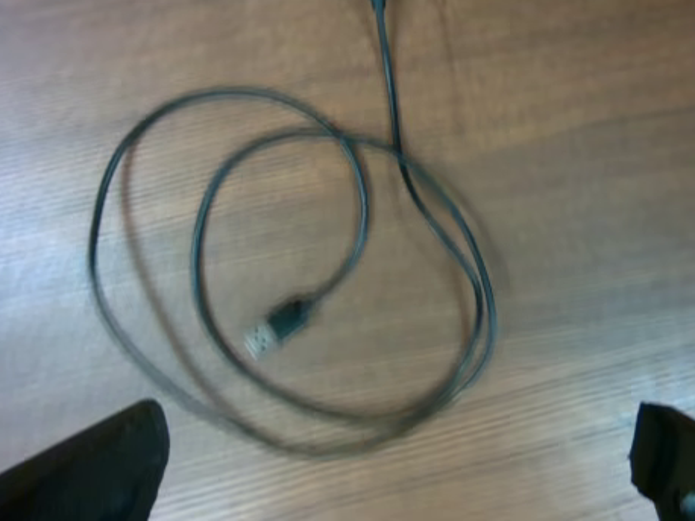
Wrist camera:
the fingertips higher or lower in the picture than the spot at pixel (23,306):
lower
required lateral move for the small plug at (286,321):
left
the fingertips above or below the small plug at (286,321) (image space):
below
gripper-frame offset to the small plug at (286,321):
2.4 inches left, then 2.5 inches down, then 5.3 inches forward
